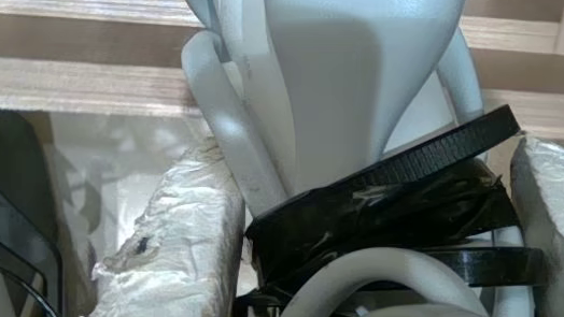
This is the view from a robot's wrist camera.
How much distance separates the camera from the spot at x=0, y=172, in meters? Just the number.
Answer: 0.631
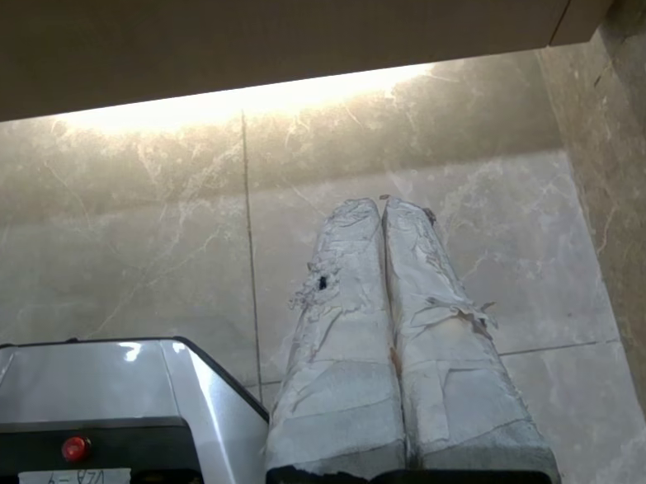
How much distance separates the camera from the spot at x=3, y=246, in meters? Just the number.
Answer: 0.932
